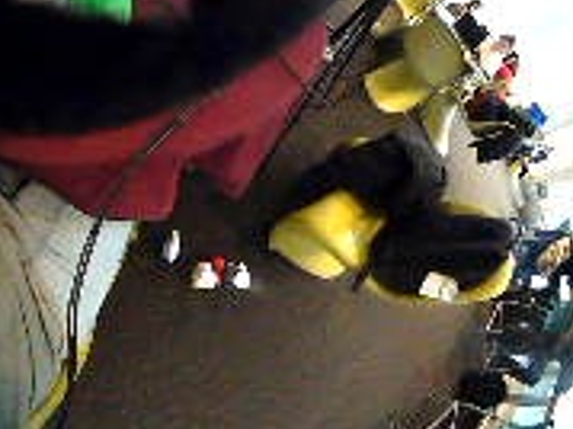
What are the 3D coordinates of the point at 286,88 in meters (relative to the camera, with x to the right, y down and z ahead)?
(0.000, -0.213, 0.374)

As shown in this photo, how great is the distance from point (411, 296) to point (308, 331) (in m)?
0.52

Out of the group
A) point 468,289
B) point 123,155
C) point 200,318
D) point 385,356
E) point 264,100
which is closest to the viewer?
point 123,155

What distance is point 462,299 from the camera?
646 millimetres

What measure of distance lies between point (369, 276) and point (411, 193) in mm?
309

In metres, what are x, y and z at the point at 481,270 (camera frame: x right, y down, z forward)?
(0.596, 0.185, 0.608)

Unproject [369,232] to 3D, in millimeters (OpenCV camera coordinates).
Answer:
(295, 66, 836)

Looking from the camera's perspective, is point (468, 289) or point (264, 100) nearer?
point (264, 100)

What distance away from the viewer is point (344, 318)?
46.11 inches

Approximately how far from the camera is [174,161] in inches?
11.74

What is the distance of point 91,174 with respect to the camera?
0.776 ft

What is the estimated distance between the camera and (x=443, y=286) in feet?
2.06

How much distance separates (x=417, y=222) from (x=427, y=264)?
5.64 inches

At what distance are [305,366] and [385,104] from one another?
2.02 m

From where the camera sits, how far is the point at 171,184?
0.34 metres

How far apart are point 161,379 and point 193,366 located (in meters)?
0.14

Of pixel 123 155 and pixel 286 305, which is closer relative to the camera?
pixel 123 155

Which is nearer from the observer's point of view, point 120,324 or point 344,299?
point 120,324

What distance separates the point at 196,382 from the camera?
0.80 m

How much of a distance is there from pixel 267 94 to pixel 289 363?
1071 mm

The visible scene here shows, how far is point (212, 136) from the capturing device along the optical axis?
11.93 inches

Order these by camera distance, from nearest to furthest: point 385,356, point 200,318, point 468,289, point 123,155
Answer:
point 123,155 < point 468,289 < point 200,318 < point 385,356

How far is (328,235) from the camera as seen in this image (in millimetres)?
764
